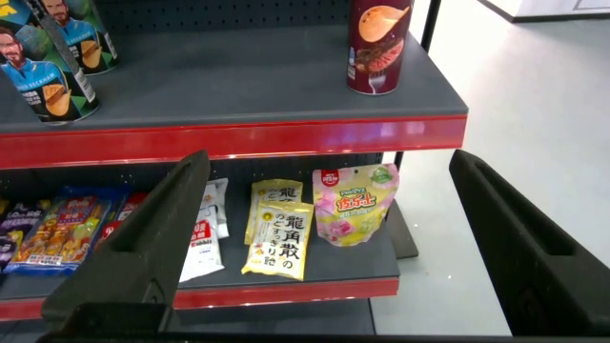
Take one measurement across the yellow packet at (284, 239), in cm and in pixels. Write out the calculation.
True span ≈ 12.3 cm
Edge pixels: (255, 235), (307, 243)
Apparent span = √((307 - 255)² + (243 - 235)²) = 53 px
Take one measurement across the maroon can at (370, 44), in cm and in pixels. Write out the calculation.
True span ≈ 6.1 cm
Edge pixels: (350, 43), (403, 48)
Apparent span = √((403 - 350)² + (48 - 43)²) = 53 px
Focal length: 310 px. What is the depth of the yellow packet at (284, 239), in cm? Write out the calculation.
Distance = focal length × true span / apparent span = 310 × 12.3 / 53 = 71.9 cm
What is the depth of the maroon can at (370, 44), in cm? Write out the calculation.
Distance = focal length × true span / apparent span = 310 × 6.1 / 53 = 35.7 cm
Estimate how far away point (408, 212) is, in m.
1.496
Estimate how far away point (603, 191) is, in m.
1.613
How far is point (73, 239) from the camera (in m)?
0.703
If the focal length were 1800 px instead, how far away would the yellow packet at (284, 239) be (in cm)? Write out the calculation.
Distance = focal length × true span / apparent span = 1800 × 12.3 / 53 = 417.7 cm
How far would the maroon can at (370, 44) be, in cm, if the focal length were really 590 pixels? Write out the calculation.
Distance = focal length × true span / apparent span = 590 × 6.1 / 53 = 67.9 cm
